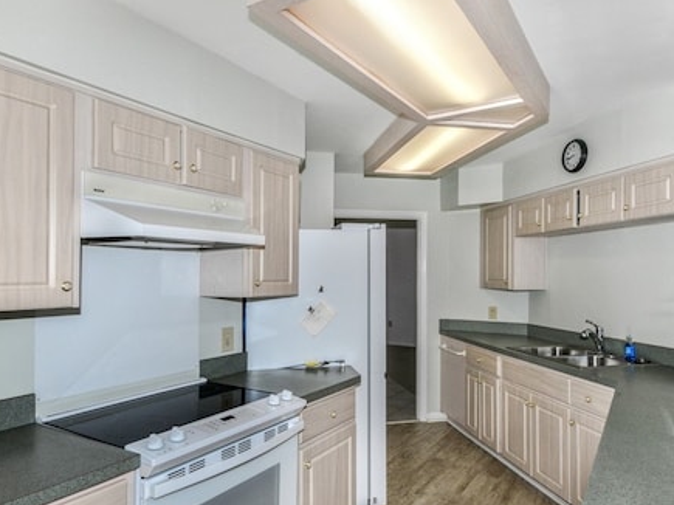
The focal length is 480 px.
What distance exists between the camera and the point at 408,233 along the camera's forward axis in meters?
7.14

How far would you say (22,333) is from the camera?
1.81 metres

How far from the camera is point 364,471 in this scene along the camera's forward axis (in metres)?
2.76

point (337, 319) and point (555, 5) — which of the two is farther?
point (337, 319)

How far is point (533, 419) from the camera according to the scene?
9.86ft

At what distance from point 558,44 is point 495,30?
1.63 ft

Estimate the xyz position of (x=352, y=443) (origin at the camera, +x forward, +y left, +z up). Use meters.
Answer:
(2.48, -0.08, -1.02)

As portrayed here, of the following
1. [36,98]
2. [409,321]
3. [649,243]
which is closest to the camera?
[36,98]

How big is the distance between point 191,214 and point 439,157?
94.0 inches

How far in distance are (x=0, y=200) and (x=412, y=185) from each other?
3530mm

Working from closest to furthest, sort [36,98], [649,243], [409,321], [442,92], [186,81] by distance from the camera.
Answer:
[36,98] → [186,81] → [442,92] → [649,243] → [409,321]

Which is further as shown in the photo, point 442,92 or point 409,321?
point 409,321

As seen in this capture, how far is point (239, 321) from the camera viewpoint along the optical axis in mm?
2721

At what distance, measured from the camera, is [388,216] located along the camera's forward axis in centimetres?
447

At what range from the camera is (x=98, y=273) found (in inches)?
81.2

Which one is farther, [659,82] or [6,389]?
[659,82]

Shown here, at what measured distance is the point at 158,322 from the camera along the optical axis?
7.55 ft

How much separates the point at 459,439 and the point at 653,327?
1.85 metres

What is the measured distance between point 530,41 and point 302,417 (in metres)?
1.90

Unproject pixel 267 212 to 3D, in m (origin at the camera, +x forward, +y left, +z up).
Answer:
(2.47, 0.35, 0.20)

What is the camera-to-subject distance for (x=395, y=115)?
2946 millimetres

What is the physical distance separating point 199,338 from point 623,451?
1.94 metres

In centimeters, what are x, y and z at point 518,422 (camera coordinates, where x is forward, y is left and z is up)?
(317, -125, -117)
